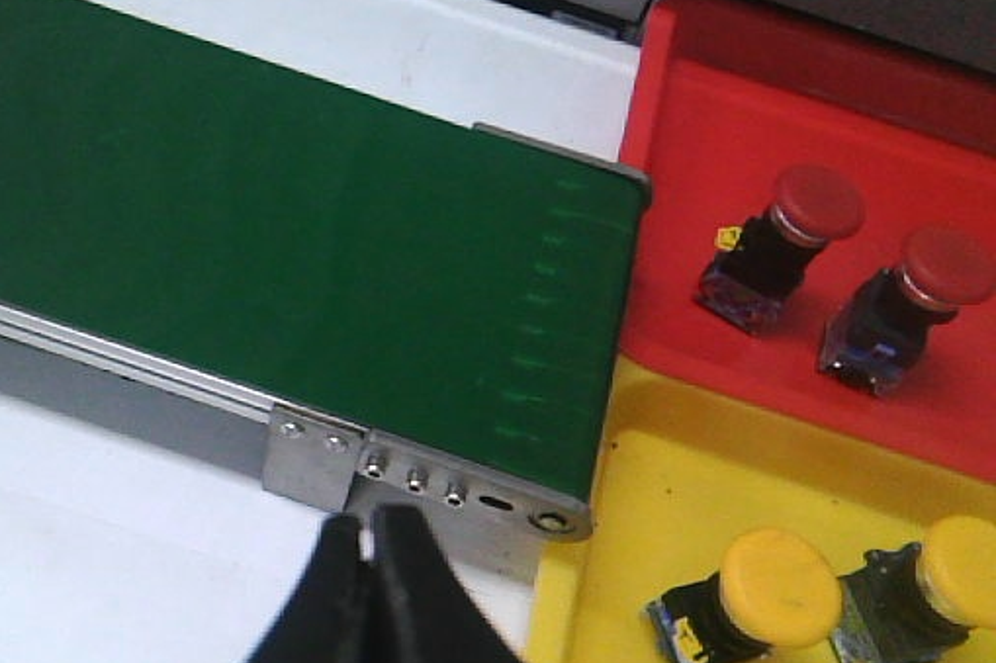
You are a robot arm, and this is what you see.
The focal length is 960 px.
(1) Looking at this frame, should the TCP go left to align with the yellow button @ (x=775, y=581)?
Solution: No.
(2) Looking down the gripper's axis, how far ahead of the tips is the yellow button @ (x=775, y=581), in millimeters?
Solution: Around 155 millimeters.
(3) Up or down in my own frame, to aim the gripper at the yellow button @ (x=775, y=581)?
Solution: Down.
